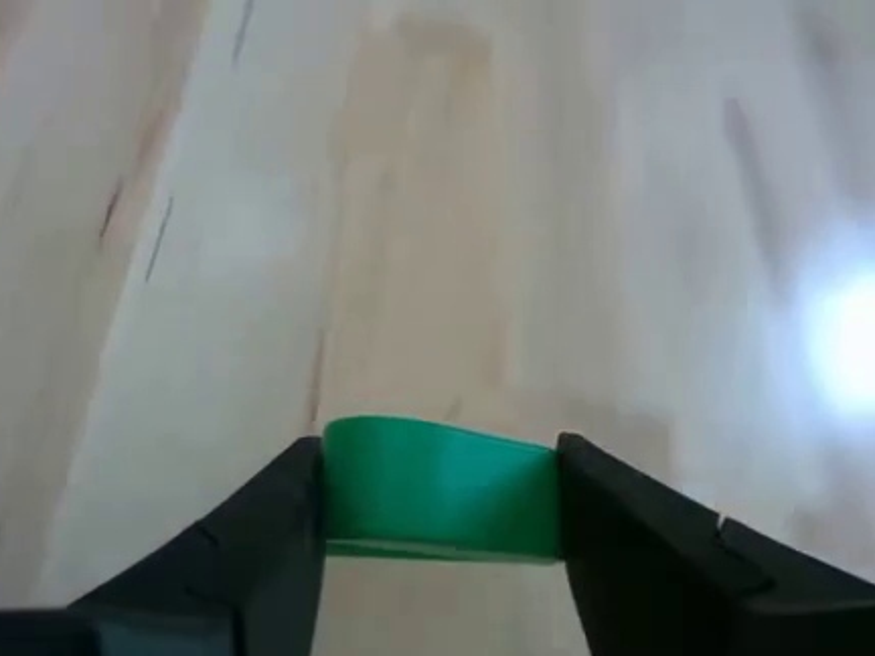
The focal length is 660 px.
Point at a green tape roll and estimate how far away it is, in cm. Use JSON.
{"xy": [438, 488], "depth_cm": 8.9}
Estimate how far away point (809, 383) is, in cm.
17.9
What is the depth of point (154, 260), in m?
0.15
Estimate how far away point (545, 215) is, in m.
0.19
